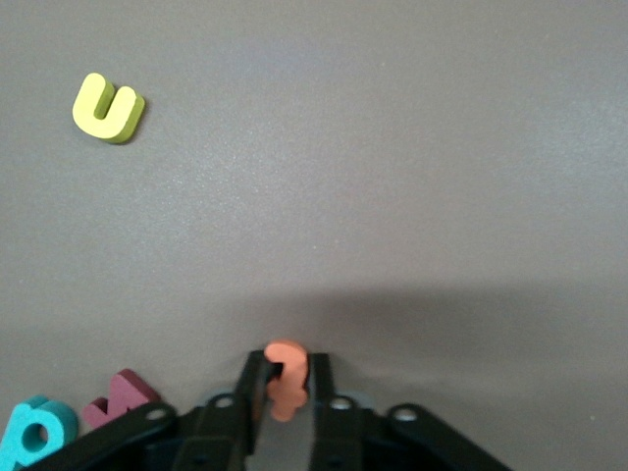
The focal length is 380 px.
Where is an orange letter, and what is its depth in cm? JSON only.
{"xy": [286, 378], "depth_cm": 14.6}
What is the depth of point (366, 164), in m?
0.160
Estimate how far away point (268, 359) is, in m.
0.150
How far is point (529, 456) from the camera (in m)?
0.155
